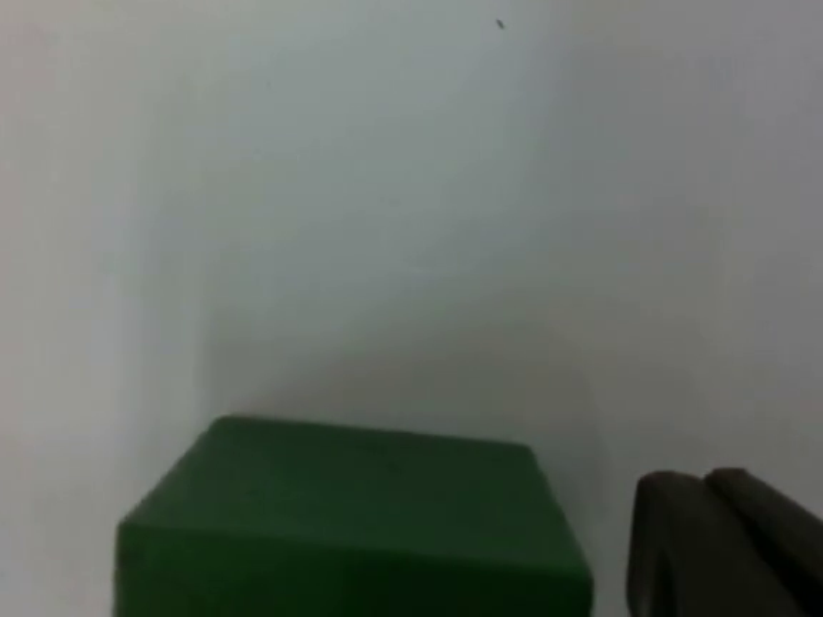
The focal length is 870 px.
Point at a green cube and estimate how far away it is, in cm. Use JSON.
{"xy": [350, 522], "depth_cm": 10.1}
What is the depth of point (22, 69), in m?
0.145
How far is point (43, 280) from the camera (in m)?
0.147
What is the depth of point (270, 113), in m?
0.142
